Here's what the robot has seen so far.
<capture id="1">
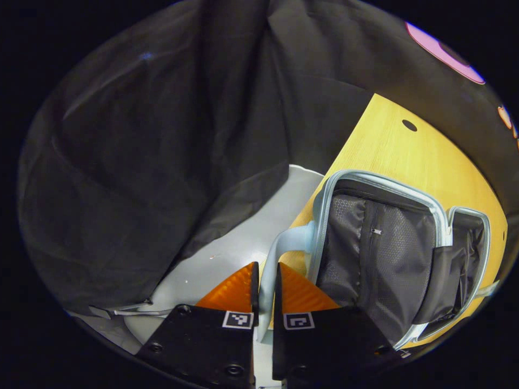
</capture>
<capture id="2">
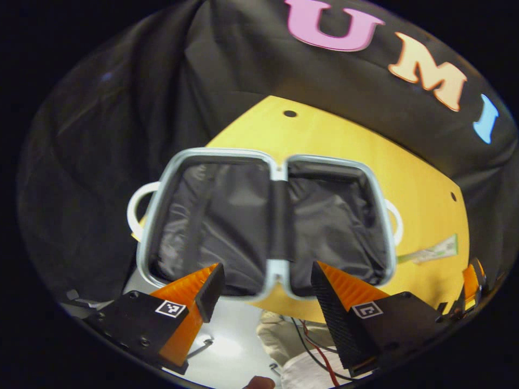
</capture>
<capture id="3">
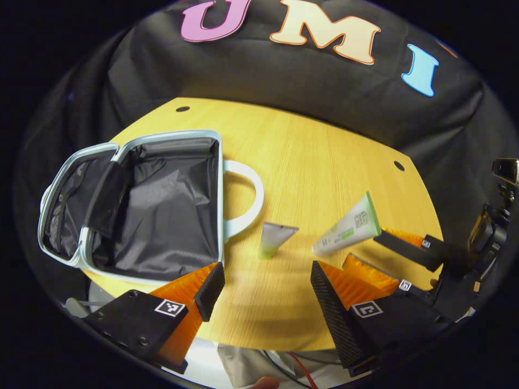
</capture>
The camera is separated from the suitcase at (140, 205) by 27.0 cm.
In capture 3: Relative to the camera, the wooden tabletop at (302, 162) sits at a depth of 41.8 cm.
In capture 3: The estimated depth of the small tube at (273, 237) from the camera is 18.8 cm.
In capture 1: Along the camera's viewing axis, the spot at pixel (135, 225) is 42.7 cm out.
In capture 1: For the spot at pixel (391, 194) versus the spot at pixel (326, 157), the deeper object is the spot at pixel (326, 157).
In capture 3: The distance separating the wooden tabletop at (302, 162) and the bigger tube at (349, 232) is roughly 27.0 cm.
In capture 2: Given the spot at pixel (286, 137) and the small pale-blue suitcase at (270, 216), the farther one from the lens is the spot at pixel (286, 137).
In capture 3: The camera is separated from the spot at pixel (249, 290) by 22.5 cm.
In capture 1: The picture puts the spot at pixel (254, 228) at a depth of 94.2 cm.
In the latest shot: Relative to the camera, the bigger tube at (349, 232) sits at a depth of 19.1 cm.
